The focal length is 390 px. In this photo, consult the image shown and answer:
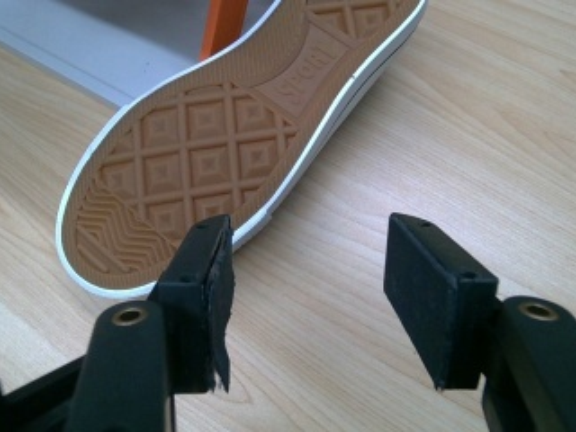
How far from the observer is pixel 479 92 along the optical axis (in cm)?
26.7

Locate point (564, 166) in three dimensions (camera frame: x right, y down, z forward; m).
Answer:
(0.171, -0.031, 0.244)

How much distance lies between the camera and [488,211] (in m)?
0.234

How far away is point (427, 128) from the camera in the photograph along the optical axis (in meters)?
0.257

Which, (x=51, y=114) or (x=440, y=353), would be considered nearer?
(x=440, y=353)

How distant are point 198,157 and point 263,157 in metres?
0.032

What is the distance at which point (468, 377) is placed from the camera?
0.250 ft

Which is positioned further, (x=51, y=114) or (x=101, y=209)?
(x=51, y=114)

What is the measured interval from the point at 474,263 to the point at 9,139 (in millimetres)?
297

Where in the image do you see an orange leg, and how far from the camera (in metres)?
[222, 22], 0.229 metres

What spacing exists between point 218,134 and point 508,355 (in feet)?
0.527

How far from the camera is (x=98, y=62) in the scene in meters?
0.274

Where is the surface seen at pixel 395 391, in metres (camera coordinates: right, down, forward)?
(0.054, 0.088, 0.197)

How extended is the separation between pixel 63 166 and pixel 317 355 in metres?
0.199

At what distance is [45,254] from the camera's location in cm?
22.8

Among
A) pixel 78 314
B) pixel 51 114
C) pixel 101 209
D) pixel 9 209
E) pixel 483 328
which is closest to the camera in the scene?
pixel 483 328

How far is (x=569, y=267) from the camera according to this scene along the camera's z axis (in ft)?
0.722

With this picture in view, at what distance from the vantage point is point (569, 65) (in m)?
0.274
